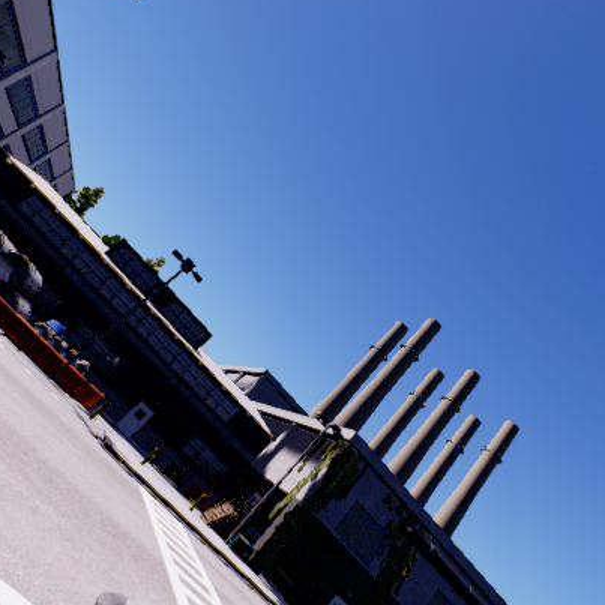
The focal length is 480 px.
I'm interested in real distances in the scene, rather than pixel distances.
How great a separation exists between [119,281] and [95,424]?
13.2 meters

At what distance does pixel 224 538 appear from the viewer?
31.2 meters

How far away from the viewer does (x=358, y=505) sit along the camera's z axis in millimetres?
33073

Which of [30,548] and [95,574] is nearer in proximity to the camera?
[30,548]

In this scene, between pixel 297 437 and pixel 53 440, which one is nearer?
pixel 53 440

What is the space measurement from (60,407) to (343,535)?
20.3 meters

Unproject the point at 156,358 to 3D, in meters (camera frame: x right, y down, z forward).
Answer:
(-11.24, 4.41, 37.56)

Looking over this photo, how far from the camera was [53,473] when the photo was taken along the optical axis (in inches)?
487

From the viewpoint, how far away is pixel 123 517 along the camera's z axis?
14.7 metres

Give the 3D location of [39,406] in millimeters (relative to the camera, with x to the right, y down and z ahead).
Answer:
(-10053, 4025, 18707)

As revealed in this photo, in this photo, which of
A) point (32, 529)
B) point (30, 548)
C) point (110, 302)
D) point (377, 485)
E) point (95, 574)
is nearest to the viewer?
point (30, 548)

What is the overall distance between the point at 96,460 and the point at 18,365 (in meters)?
7.28

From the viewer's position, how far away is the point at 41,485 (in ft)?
35.4

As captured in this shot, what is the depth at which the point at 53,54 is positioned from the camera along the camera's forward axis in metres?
35.7

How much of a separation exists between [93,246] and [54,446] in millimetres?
24388

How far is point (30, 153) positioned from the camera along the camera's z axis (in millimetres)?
47439

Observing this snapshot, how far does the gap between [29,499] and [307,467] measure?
27458 mm

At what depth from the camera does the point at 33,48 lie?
33907 mm

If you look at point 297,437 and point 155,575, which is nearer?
point 155,575

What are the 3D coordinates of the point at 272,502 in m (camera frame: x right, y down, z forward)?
(-2.69, 18.18, 43.03)

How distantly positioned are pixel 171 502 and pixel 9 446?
15.2 meters

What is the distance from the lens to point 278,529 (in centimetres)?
3011

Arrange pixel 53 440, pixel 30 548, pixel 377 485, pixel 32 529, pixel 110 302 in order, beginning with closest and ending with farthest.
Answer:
pixel 30 548 → pixel 32 529 → pixel 53 440 → pixel 377 485 → pixel 110 302
